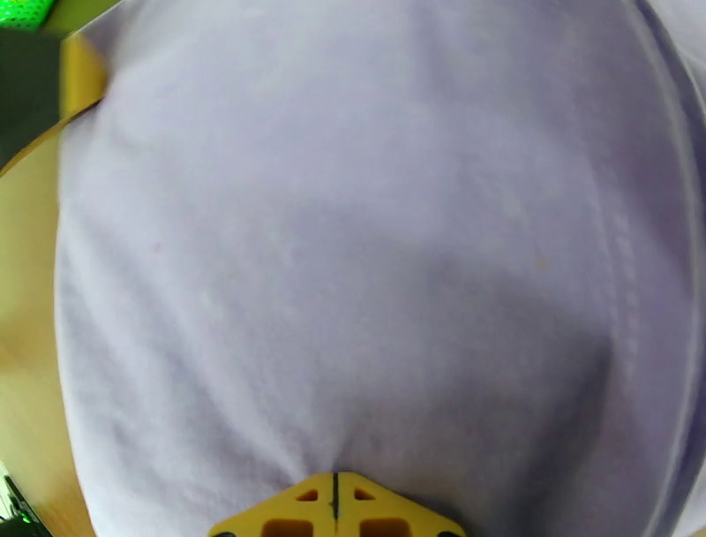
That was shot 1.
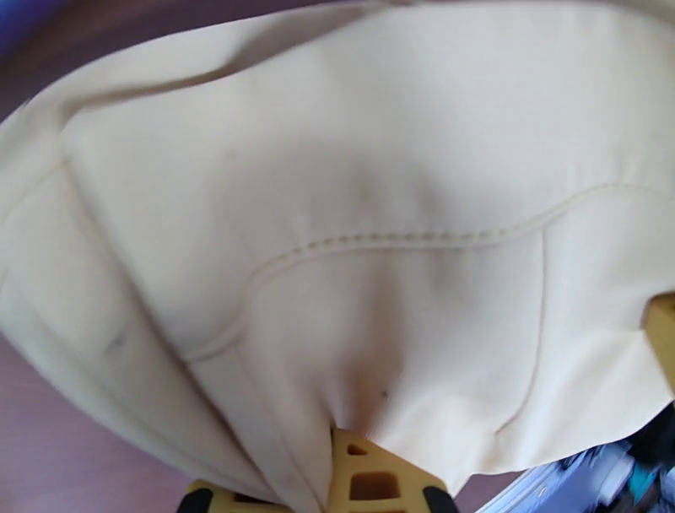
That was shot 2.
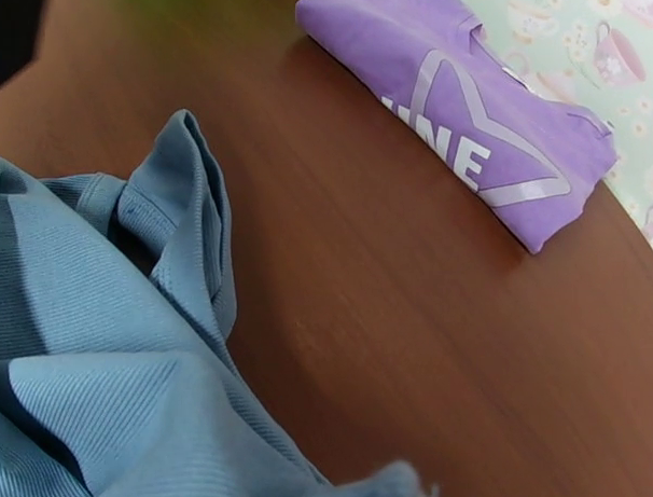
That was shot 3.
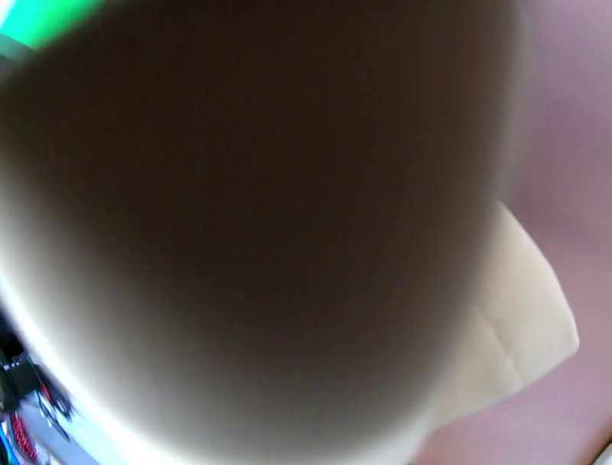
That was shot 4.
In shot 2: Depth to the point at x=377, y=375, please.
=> 110 mm
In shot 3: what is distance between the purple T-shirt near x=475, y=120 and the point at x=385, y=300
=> 137 mm
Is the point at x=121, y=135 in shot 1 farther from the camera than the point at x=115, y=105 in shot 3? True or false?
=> False
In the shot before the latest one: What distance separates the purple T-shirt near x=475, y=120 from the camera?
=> 278 mm
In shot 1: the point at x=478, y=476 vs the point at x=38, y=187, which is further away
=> The point at x=38, y=187
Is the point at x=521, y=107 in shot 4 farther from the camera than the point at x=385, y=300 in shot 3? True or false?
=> False
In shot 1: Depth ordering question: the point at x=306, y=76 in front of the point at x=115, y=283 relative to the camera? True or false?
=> True
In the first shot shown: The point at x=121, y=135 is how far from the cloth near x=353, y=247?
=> 108 mm
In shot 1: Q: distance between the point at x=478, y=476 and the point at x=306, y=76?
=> 114 mm
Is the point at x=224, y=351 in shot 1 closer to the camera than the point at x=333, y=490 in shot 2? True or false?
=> False
